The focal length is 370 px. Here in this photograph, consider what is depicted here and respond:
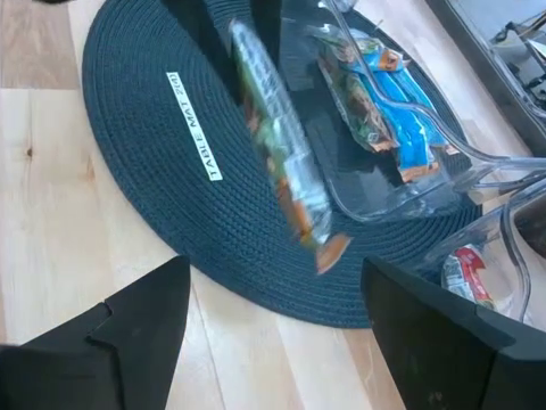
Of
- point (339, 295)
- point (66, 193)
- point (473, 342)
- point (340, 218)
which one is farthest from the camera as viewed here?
point (340, 218)

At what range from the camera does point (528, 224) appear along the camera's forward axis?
0.367 m

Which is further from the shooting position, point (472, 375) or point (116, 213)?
point (116, 213)

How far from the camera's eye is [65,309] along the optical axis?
17.5 centimetres

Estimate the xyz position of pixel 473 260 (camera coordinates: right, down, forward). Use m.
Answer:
(0.148, 0.041, 0.285)

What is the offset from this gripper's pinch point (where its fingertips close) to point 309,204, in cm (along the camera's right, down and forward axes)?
(1.5, -1.9, 5.1)

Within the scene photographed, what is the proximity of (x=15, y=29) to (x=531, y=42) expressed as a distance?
3.710 m

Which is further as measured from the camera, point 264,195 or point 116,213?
point 264,195

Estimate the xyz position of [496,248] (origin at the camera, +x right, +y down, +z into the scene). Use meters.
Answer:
(0.200, 0.039, 0.346)

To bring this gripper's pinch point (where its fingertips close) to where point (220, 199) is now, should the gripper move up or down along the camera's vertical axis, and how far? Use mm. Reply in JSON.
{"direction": "up", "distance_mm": 23}

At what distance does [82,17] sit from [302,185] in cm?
23.3

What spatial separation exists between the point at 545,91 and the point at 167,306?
367.2 centimetres

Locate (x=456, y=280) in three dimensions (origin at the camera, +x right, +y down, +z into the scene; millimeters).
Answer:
(131, 54, 274)

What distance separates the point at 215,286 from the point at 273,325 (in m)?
0.042

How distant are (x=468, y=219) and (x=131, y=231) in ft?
0.953

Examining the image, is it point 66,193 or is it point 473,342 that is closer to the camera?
point 473,342

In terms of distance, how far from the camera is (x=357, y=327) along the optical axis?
0.244m

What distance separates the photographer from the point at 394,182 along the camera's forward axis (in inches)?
12.81

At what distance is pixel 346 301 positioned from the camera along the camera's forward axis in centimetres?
24.9

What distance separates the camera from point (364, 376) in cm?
23.0

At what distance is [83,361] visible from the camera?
4.7 centimetres

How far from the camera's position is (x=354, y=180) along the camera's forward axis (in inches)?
12.10

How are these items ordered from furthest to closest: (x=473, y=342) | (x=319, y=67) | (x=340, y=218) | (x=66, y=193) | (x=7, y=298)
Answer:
1. (x=319, y=67)
2. (x=340, y=218)
3. (x=66, y=193)
4. (x=7, y=298)
5. (x=473, y=342)

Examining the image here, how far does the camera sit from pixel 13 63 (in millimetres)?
225

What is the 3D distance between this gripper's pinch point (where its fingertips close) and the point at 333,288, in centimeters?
15.0

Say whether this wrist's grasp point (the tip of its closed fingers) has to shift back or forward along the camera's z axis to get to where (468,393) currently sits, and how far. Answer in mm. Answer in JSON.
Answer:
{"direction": "back", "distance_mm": 43}

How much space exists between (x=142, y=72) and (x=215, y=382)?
8.54 inches
